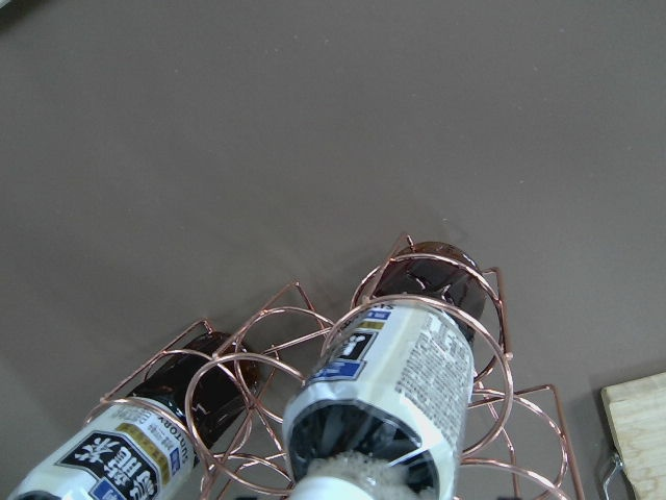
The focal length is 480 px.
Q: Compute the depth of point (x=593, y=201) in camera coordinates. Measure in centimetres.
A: 30.8 centimetres
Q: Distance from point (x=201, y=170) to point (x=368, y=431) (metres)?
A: 0.232 metres
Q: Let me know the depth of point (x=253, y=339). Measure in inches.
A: 15.0 inches
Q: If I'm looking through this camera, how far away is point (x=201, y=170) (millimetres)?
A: 329 millimetres
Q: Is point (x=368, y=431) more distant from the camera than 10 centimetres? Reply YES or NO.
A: YES
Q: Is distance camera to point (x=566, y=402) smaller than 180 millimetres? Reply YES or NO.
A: NO
